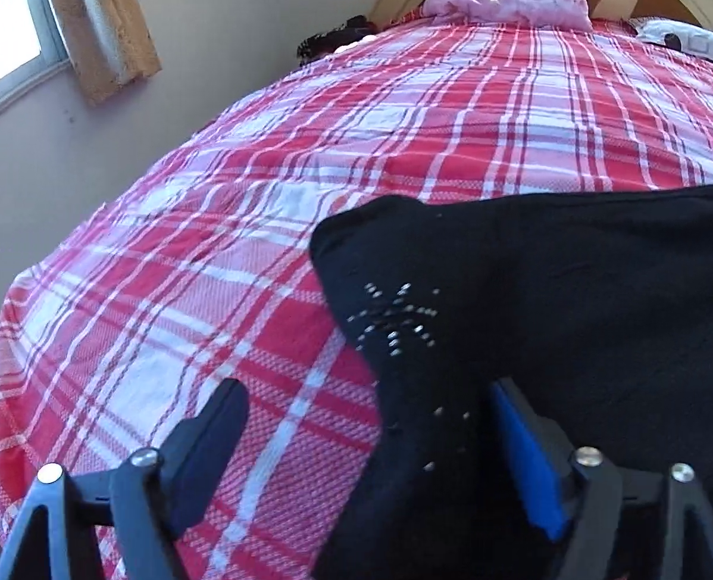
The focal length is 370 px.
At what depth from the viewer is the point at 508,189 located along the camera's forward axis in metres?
0.22

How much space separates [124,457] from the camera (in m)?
0.14

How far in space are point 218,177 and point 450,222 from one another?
24.6 centimetres

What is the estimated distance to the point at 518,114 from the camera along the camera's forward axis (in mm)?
293

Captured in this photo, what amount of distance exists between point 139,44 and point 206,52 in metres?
0.43

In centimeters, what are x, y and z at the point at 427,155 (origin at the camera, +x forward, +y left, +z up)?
(26.4, -5.4, 10.3)

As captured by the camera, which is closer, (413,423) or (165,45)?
(413,423)

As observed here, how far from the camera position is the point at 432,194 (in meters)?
0.23

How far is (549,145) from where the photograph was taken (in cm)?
24.8

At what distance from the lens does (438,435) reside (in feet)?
0.27

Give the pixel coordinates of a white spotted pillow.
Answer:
(697, 41)

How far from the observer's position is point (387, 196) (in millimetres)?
165

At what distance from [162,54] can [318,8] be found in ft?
2.86

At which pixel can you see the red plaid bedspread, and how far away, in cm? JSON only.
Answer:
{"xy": [375, 131], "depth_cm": 31.4}

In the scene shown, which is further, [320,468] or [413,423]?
[320,468]

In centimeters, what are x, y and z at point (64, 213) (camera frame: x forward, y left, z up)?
(89.2, 95.7, 24.7)

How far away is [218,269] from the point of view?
21.2 cm

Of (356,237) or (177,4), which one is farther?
(177,4)

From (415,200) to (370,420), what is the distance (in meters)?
0.10
